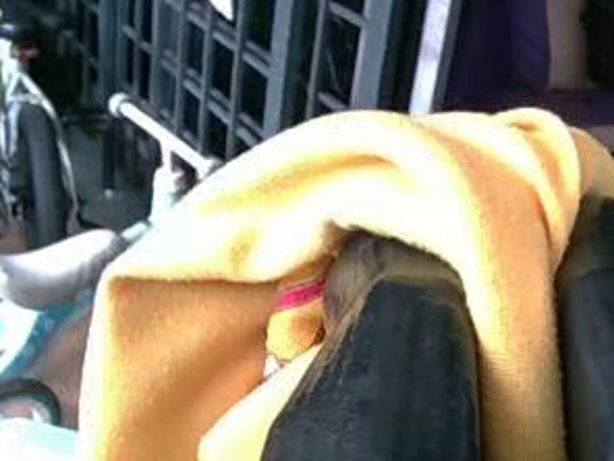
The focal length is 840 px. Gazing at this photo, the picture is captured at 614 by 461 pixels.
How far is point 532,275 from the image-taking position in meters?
0.07

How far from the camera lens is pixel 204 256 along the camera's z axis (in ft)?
0.35

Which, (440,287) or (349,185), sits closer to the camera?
(440,287)

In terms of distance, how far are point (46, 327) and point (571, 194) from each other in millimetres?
1325

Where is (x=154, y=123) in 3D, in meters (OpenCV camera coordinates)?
(-0.243, -0.176, 1.412)

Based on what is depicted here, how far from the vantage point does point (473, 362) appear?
0.07m

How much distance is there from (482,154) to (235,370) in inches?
2.02

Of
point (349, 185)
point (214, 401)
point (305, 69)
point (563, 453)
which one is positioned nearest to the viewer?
point (563, 453)

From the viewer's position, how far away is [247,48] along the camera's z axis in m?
1.39

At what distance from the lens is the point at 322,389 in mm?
65

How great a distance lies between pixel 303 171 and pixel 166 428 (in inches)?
1.59

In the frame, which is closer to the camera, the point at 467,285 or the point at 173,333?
the point at 467,285

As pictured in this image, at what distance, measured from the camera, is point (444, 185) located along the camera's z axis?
7.5cm

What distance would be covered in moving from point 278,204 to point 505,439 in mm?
48

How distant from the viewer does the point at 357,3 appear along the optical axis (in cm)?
120.5

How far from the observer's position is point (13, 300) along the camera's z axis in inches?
50.59

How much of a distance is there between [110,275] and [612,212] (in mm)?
64

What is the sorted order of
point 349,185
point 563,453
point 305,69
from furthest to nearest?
point 305,69 > point 349,185 > point 563,453

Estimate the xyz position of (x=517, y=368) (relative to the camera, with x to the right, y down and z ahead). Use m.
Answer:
(0.017, 0.011, 0.064)

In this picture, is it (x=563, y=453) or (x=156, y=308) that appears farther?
(x=156, y=308)

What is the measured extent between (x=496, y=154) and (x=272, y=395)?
45 millimetres

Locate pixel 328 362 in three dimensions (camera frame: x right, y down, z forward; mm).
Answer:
(2, 10, 68)

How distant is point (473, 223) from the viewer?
71mm
